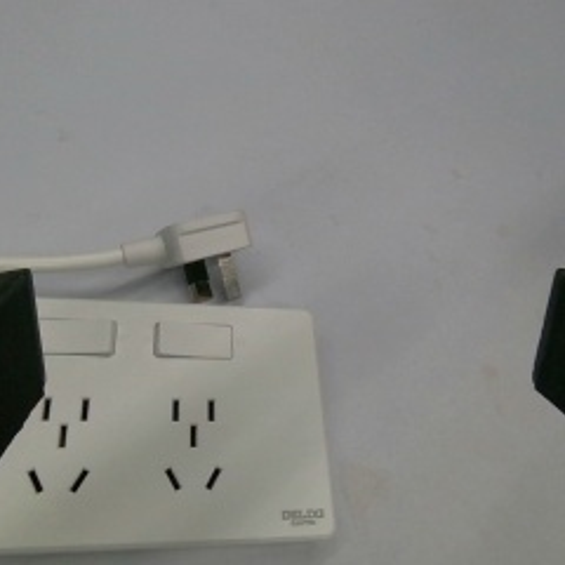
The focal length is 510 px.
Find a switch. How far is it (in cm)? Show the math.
Pixel: (187, 340)
Endpoints: (156, 341), (231, 341)
Size in the image = 231 - 156 = 75 px
Physical size: about 2.8 cm
Depth = focal length * physical size / size in the image = 510 * 2.8 / 75 = 19.0 cm
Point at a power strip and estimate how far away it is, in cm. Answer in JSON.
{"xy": [165, 453], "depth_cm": 17.5}
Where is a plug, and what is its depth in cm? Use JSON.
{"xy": [203, 241], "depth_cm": 20.6}
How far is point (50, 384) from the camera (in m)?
0.177
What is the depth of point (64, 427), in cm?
17.3
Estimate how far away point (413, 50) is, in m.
0.340
